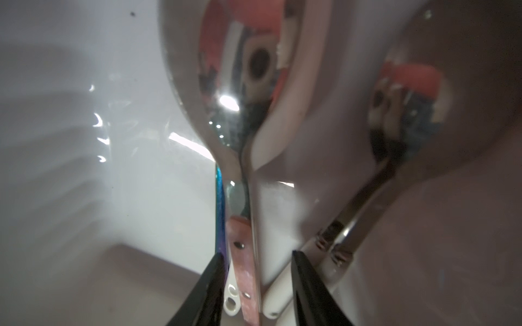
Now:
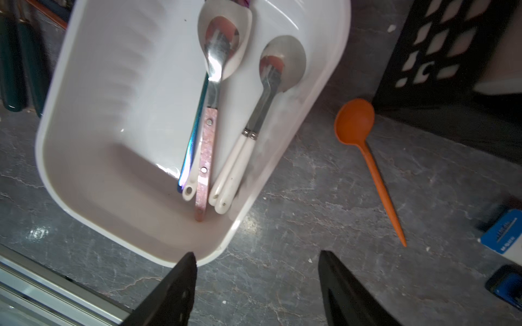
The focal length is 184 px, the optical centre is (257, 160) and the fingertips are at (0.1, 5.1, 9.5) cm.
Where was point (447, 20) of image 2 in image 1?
out of view
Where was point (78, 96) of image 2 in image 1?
out of view
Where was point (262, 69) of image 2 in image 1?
[366, 116]
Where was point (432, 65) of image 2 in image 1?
out of view
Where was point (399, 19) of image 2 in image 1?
out of view
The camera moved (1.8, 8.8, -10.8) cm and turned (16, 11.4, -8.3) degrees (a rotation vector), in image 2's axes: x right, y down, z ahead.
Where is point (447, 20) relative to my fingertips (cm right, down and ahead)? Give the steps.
Same point in image 1: out of view, so can't triangulate
Depth ≈ 13.2 cm
Right of the camera ≈ 13.7 cm
Down from the camera ≈ -9.4 cm
Offset = (right, down, depth) - fingertips = (13.7, -9.4, 13.2) - (0.1, 5.1, 9.5) = (13.6, -14.5, 3.7) cm
If I closed now, would that point be between the fingertips? no
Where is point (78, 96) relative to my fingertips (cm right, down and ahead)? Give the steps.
Same point in image 1: out of view, so can't triangulate
Depth ≈ 14.3 cm
Right of the camera ≈ -14.0 cm
Down from the camera ≈ -4.7 cm
Offset = (right, down, depth) - fingertips = (-14.0, -4.7, 14.3) - (0.1, 5.1, 9.5) = (-14.1, -9.8, 4.8) cm
If I closed now, would that point be between the fingertips? no
